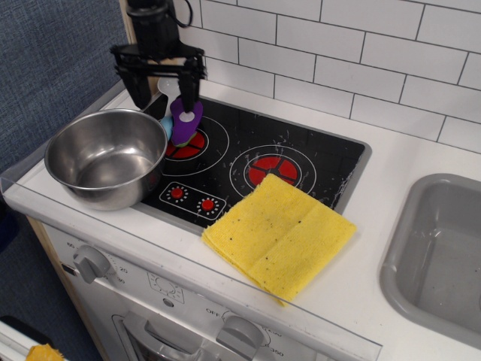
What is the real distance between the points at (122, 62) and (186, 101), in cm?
8.1
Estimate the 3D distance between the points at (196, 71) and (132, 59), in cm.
7.4
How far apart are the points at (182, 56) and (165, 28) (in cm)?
3.1
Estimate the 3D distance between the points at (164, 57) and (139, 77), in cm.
5.1
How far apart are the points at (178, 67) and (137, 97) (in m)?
0.060
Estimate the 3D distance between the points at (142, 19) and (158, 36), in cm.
2.3
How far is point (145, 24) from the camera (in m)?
0.441
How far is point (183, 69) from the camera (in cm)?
46.6
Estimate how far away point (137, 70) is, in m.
0.487
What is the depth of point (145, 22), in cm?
44.0
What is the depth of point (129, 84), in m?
0.490
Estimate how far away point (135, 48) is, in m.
0.478
